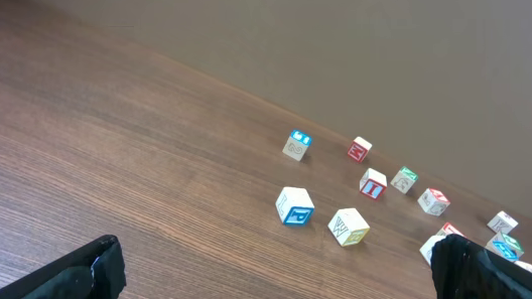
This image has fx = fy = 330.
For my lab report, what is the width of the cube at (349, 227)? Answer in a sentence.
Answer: I'd estimate 3.9 cm.
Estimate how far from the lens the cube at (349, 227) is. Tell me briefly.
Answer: Close to 36.6 cm.
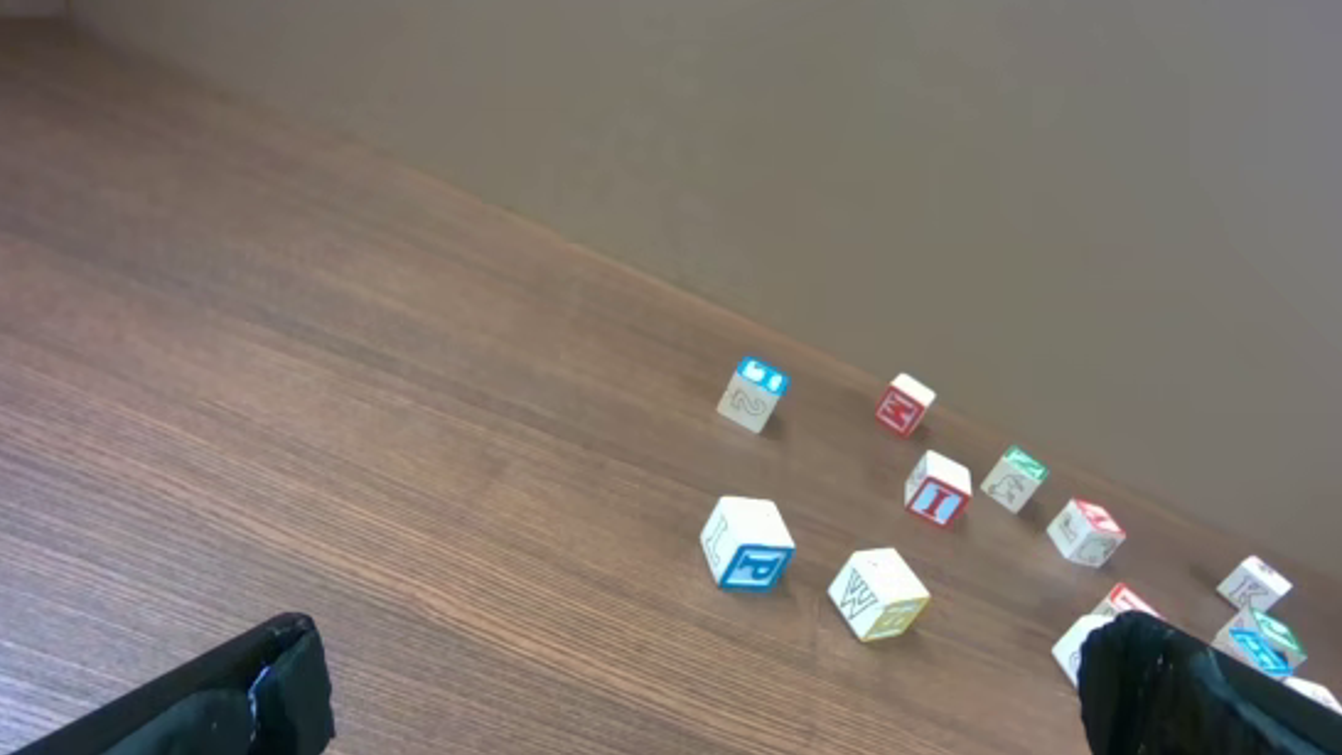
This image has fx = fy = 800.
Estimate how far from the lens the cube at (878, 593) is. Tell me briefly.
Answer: Close to 36.6 cm.
